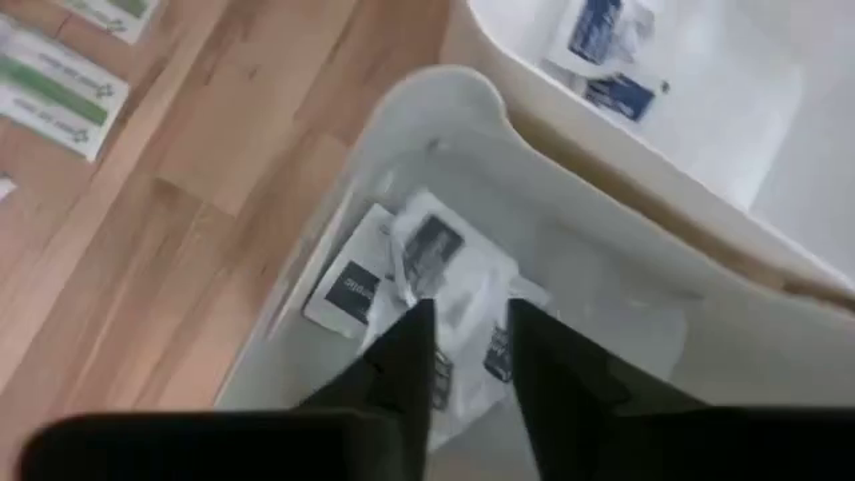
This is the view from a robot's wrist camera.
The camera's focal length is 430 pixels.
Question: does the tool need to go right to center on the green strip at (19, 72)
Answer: no

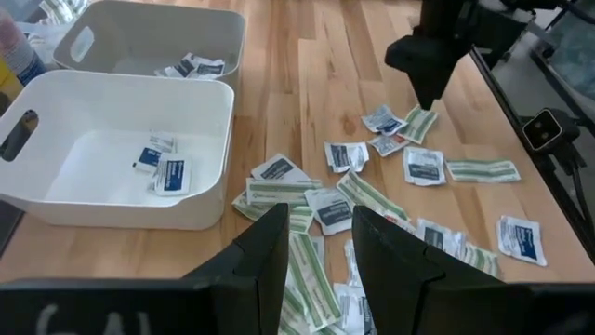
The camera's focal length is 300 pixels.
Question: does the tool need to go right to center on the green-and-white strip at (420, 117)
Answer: yes

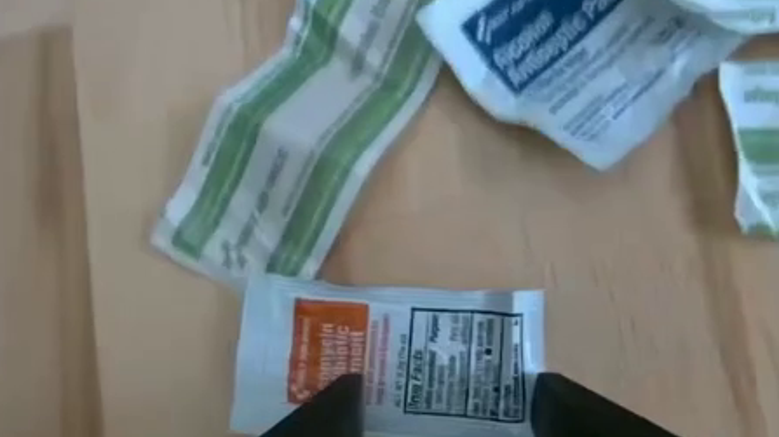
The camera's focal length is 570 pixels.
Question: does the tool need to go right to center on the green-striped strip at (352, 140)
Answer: no

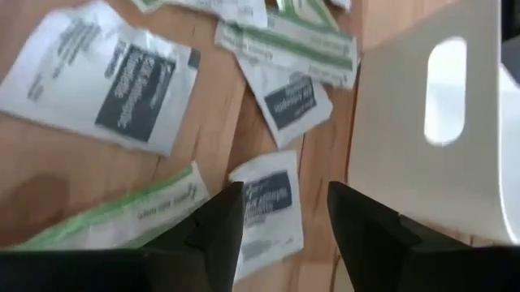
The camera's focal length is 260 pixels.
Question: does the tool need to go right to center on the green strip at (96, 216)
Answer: no

